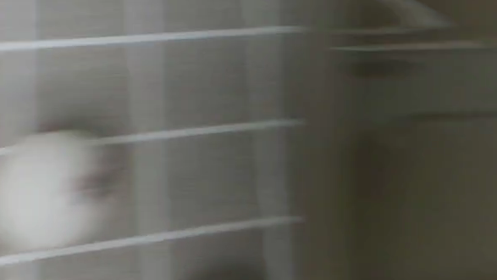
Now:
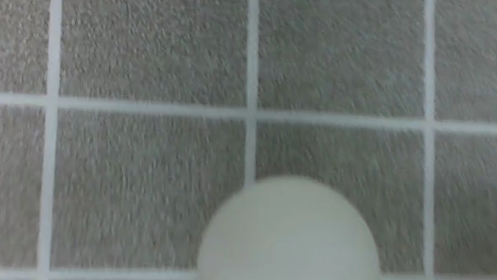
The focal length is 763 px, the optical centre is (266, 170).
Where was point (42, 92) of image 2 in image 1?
out of view
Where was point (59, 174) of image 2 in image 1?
out of view
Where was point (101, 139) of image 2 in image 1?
out of view
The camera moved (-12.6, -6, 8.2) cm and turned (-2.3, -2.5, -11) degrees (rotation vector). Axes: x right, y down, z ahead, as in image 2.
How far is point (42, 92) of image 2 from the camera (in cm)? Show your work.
In image 1: out of view, so can't triangulate
Depth by eye ≈ 17.8 cm
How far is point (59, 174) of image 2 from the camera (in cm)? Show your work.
In image 1: out of view, so can't triangulate
Depth by eye ≈ 17.7 cm
